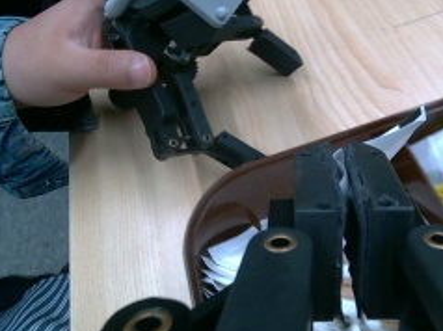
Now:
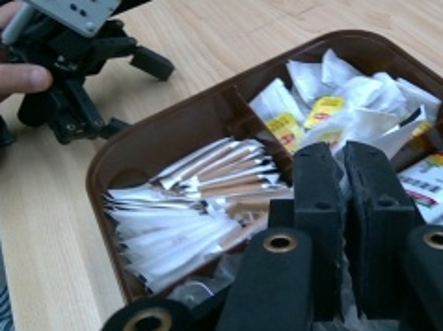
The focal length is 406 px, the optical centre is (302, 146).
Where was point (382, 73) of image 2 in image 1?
out of view
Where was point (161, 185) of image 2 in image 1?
hidden
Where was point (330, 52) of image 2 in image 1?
out of view
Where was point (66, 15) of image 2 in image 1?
out of view
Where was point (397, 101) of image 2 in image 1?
out of view
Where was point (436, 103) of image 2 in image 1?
out of view
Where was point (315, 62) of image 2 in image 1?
out of view
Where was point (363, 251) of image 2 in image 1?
on the gripper
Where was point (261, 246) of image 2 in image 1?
on the gripper
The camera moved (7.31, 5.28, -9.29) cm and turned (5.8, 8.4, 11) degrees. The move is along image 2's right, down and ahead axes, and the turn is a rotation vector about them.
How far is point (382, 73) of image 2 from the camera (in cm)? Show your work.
Same point in image 1: out of view, so can't triangulate
Depth by eye ≈ 33.0 cm
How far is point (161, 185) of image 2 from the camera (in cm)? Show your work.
Same point in image 1: hidden, so can't triangulate
Depth by eye ≈ 29.8 cm
